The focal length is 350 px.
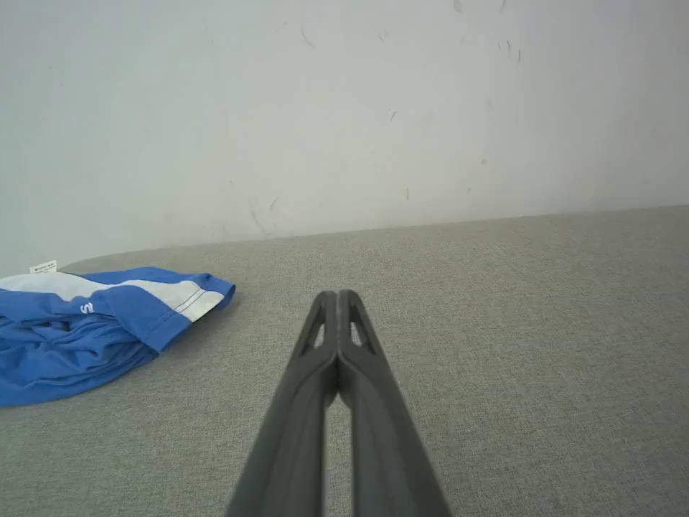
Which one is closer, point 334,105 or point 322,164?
point 334,105

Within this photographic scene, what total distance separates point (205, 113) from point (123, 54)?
0.408 ft

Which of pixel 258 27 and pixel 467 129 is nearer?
pixel 258 27

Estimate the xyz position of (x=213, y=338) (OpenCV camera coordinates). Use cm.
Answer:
(-11.3, 6.9, 30.9)

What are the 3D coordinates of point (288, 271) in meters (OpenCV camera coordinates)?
(-0.062, 0.014, 0.395)

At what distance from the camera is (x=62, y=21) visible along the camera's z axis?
0.438 metres

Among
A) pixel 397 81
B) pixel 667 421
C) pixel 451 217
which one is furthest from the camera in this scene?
pixel 451 217

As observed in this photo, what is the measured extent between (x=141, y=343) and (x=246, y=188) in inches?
13.87

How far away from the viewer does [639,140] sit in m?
0.572

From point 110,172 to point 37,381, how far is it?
0.391 meters

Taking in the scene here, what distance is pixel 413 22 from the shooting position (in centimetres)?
46.1

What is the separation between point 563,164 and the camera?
1.935 feet

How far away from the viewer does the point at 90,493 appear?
21.5cm

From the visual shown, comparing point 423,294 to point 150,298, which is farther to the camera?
point 423,294

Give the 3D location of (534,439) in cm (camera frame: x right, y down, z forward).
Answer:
(11.8, 11.2, 21.9)

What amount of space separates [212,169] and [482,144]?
431 mm

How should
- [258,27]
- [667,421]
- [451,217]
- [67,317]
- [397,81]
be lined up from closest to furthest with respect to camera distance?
[667,421], [67,317], [258,27], [397,81], [451,217]

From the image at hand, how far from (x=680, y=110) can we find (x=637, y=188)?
141mm

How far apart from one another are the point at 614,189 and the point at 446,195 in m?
0.311

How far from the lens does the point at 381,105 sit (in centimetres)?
51.9

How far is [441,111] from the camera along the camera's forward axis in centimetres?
52.9

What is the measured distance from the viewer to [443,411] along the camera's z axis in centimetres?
23.7

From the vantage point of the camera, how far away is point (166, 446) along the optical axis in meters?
0.234
